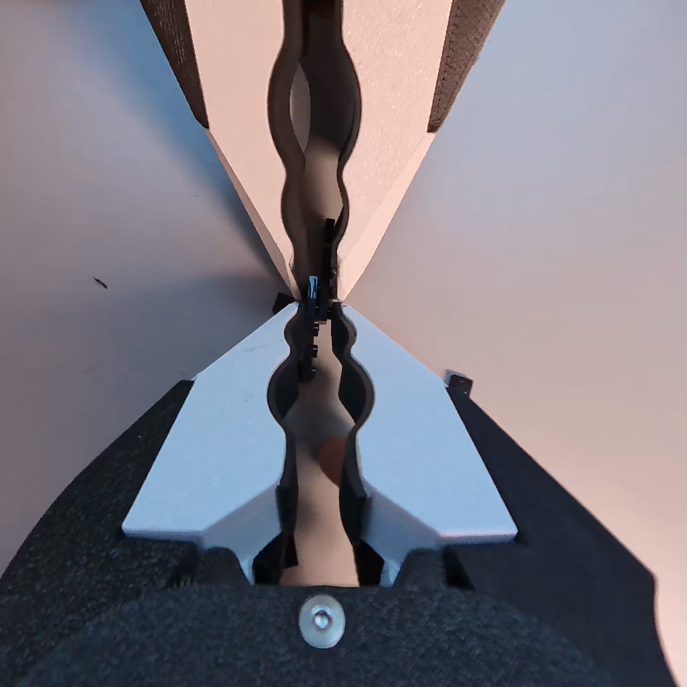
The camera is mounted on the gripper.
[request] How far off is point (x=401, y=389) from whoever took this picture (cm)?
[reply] Around 9.4 cm.
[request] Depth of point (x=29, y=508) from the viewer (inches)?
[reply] Around 5.3 in.
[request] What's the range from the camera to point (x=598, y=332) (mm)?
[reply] Around 169 mm.
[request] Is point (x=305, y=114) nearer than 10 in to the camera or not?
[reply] Yes.
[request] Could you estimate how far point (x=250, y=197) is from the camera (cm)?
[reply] Around 12.1 cm.
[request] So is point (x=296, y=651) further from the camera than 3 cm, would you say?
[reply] Yes.
